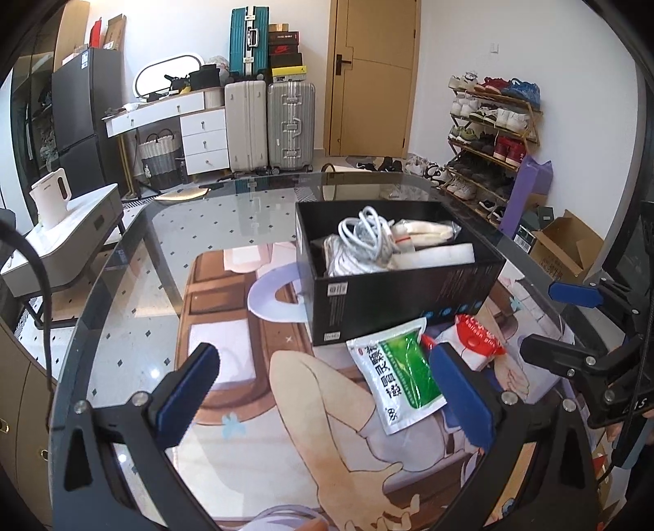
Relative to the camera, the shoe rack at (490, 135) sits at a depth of 49 inches.
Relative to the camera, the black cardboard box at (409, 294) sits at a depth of 7 inches.
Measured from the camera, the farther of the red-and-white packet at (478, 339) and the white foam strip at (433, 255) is the white foam strip.
